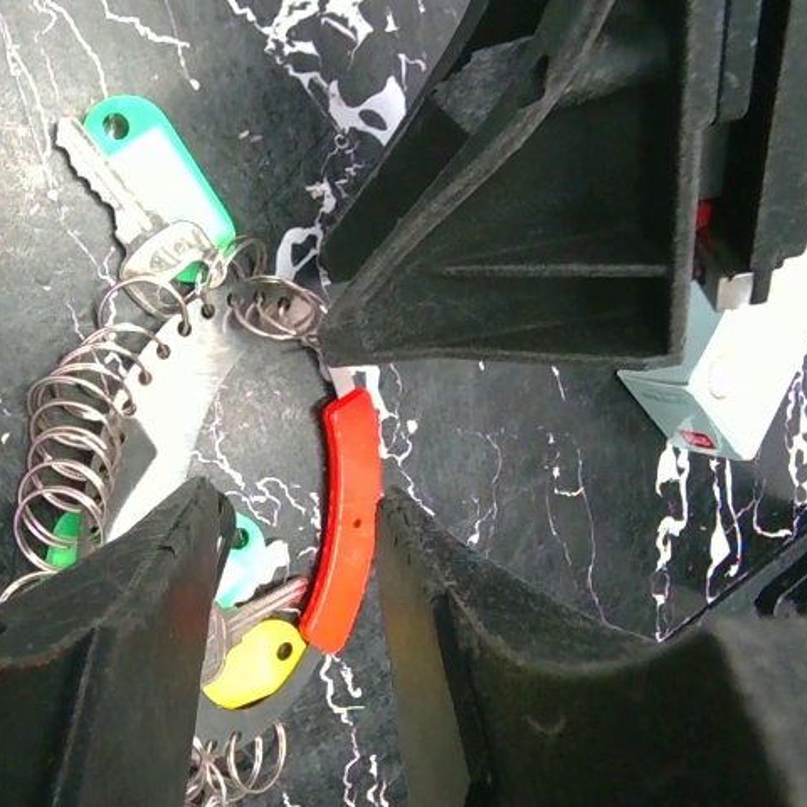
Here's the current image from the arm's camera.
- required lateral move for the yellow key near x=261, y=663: left
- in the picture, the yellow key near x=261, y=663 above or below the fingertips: below
